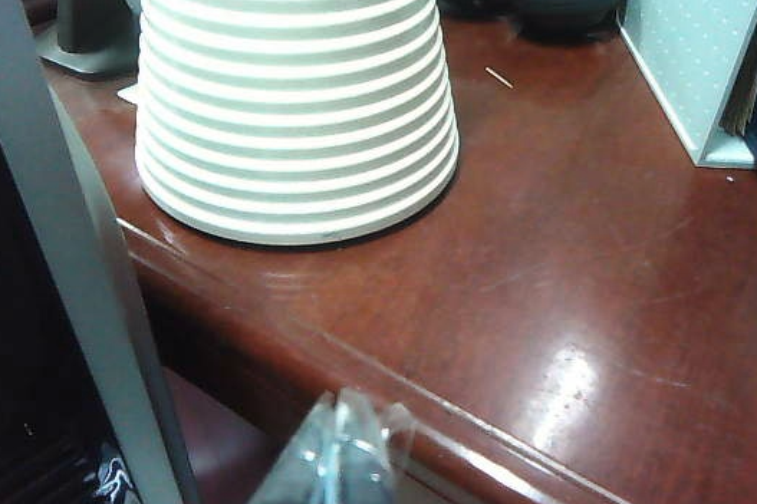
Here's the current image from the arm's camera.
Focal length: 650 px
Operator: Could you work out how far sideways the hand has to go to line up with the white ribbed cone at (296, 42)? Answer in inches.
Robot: left 1.3
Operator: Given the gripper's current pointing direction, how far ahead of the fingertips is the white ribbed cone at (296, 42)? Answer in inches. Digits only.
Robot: 8.1
